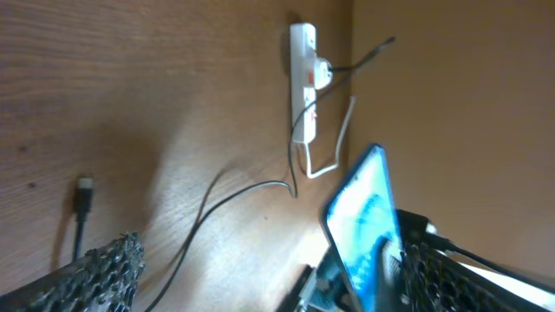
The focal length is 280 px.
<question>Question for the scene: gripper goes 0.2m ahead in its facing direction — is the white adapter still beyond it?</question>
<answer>Yes</answer>
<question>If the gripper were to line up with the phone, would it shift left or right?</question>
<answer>right</answer>
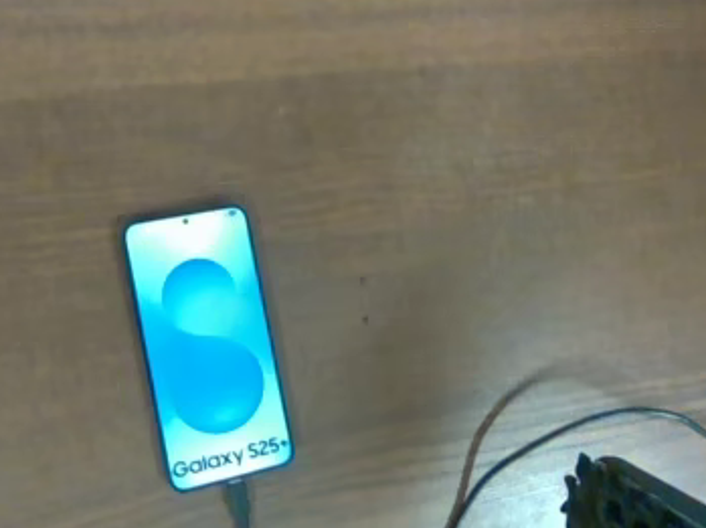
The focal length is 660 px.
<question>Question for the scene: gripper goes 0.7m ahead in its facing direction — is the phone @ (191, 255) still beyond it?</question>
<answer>No</answer>
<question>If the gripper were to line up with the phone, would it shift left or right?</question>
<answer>left</answer>
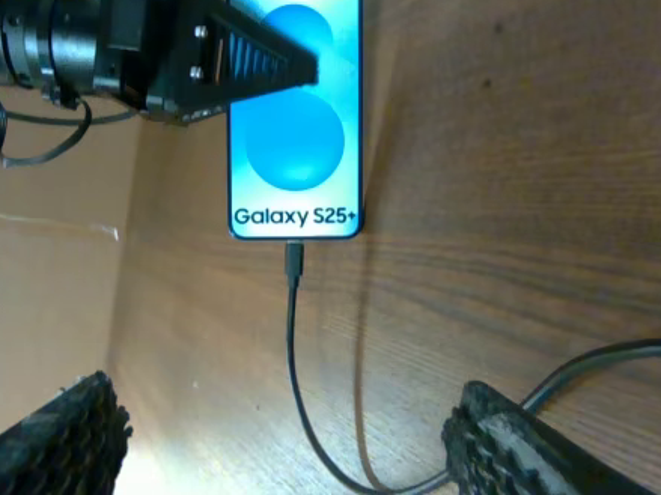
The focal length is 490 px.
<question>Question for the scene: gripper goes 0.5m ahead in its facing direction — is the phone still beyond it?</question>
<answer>No</answer>
